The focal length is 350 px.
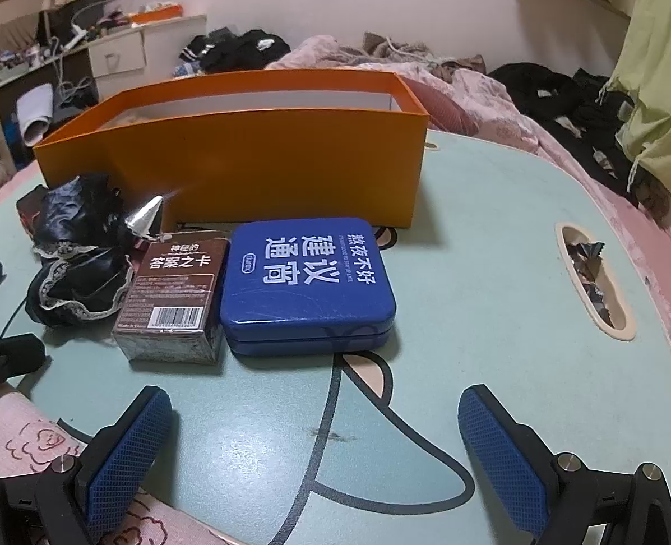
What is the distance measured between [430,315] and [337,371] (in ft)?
0.164

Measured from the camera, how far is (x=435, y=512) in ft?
0.281

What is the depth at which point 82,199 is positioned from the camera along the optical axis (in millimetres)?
137

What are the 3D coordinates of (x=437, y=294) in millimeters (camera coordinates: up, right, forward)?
(-10, 48, 157)

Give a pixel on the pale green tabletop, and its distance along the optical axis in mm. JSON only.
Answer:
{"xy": [511, 267], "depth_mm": 174}

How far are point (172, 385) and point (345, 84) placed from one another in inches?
9.51

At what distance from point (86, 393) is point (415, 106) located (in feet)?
0.683

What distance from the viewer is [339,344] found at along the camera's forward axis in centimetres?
12.5

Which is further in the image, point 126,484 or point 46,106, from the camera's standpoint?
point 46,106

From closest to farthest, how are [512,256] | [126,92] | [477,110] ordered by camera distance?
[512,256], [126,92], [477,110]

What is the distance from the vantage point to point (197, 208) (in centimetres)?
17.9

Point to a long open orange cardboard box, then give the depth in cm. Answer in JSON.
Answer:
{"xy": [270, 160], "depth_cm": 16.2}

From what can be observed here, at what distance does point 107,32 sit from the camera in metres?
1.138

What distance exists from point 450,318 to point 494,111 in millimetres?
600

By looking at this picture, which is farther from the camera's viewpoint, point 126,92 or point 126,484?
point 126,92

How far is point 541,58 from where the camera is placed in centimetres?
92.7

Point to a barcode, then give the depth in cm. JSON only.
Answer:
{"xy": [175, 318], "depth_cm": 11.6}

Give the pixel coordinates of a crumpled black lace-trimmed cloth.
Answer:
(82,255)

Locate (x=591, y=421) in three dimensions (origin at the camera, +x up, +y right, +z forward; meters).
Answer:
(-0.060, 0.109, 0.105)

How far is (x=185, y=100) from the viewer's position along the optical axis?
0.812 feet

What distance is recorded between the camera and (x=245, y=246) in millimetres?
144
